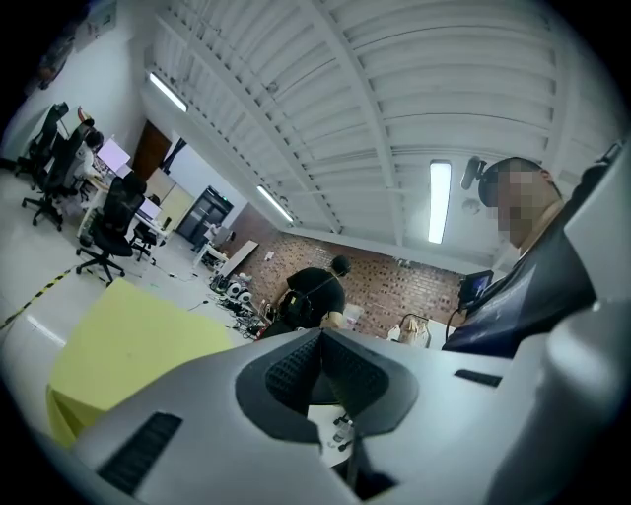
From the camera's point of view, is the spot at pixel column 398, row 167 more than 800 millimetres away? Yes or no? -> yes
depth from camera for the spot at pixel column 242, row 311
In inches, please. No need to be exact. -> approximately 116 inches
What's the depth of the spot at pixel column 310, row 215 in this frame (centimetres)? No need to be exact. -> approximately 393 centimetres
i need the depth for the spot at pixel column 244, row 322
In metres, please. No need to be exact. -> approximately 2.58 metres
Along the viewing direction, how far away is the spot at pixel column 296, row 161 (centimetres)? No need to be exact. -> approximately 231 centimetres
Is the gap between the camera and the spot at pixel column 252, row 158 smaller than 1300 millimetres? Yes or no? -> no
